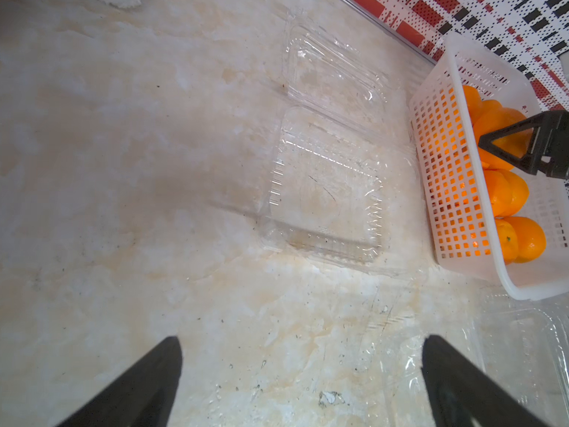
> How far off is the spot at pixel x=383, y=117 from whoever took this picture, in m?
The camera is 0.39 m from the spot at pixel x=383, y=117.
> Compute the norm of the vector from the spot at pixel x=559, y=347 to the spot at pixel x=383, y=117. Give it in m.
Approximately 0.57 m.
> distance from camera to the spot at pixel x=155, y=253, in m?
Close to 0.23 m.
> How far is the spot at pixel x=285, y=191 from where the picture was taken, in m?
0.29 m or so.
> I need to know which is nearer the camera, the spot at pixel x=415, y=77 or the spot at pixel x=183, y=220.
The nearer one is the spot at pixel x=183, y=220.
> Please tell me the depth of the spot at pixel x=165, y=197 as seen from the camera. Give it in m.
0.24 m from the camera.
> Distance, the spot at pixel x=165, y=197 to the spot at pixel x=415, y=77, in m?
I'd say 0.48 m.
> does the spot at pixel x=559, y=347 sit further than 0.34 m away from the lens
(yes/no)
Yes.
